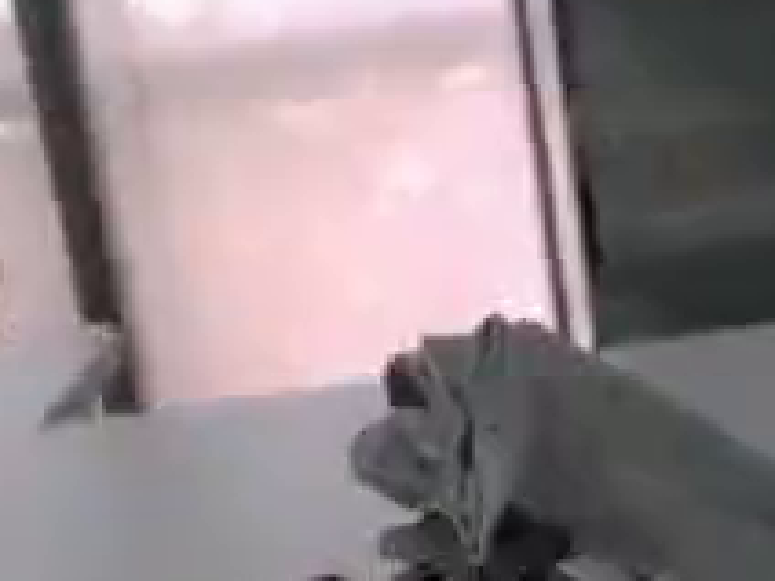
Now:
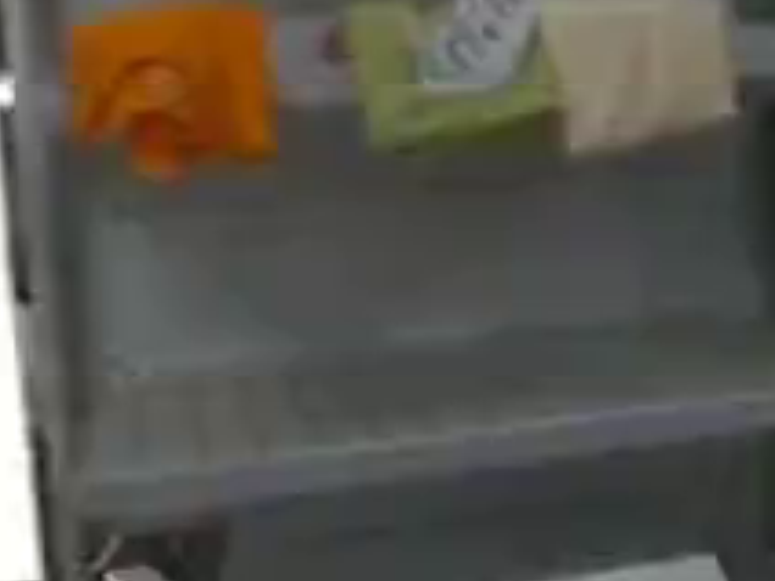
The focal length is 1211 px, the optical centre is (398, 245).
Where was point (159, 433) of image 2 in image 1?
[654, 182]
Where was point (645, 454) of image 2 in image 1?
out of view
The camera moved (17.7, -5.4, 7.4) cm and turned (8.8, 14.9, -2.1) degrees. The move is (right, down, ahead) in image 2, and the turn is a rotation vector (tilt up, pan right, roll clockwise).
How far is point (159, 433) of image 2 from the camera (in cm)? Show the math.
In image 1: (654, 182)
Lens distortion: small
With the camera's turn undone = (654, 182) rotated by (-8.8, -14.9, 2.1) degrees = (334, 372)
Shift in x = 334 - 159 = 175 px
Pixels from centre = 334 - 398 = -64 px
Depth = (focal length · move right - pixels from centre · move ahead) / shift = (1211 · 17.7 - (-64) · 7.4) / 175 = (21434.7 - (-473.6)) / 175 = 21908.3 / 175 = 125.2 cm
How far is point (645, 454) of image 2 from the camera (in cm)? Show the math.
In image 1: out of view, so can't triangulate
Depth ≈ 157.9 cm
